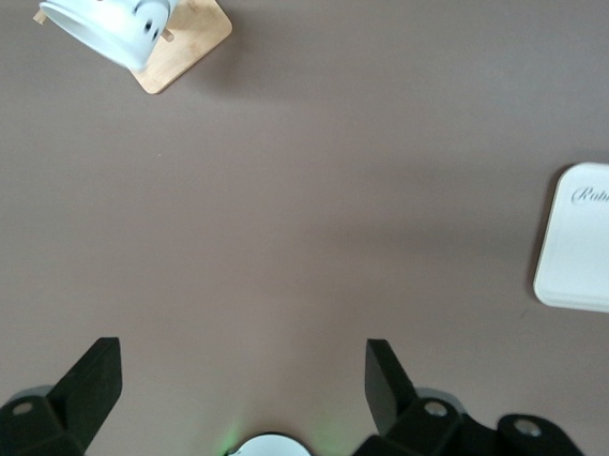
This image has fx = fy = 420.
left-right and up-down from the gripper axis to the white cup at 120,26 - 11.0 cm to the left / 19.0 cm up.
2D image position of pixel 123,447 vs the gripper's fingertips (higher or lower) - Lower.
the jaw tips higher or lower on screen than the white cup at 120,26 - Lower.
